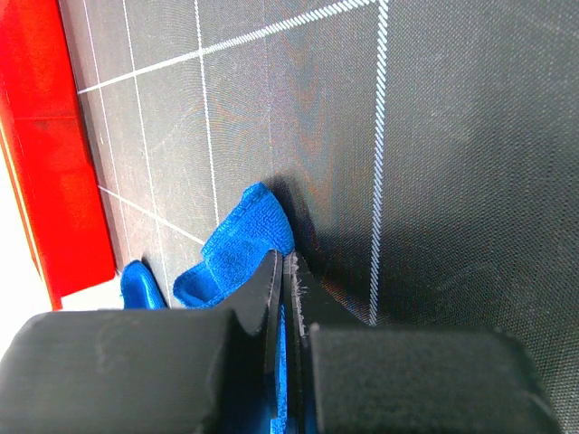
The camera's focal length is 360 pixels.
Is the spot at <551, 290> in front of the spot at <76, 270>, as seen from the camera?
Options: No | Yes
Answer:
Yes
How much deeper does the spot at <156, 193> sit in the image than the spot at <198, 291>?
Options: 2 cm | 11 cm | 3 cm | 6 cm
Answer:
6 cm
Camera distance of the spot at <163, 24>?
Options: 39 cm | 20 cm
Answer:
20 cm
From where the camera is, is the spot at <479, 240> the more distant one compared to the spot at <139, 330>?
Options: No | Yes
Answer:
Yes
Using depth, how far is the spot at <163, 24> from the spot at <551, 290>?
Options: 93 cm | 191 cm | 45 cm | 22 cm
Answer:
22 cm
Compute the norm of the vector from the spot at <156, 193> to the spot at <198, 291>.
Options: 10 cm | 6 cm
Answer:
10 cm
